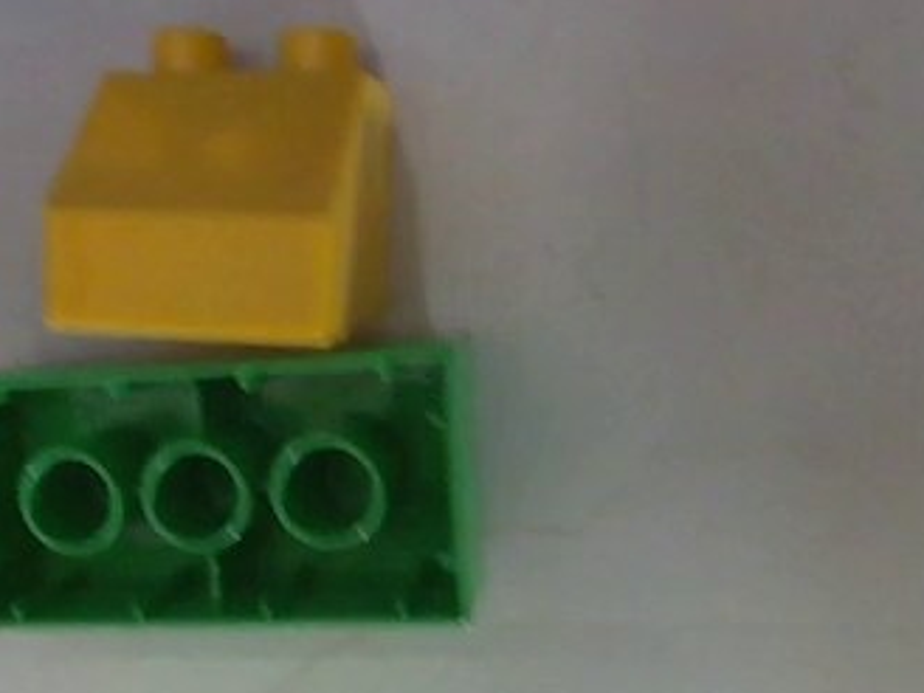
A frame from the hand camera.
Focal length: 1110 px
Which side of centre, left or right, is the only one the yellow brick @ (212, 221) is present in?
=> Left
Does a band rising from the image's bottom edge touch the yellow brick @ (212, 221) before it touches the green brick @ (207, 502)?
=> No
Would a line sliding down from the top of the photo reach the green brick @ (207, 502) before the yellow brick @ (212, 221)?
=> No
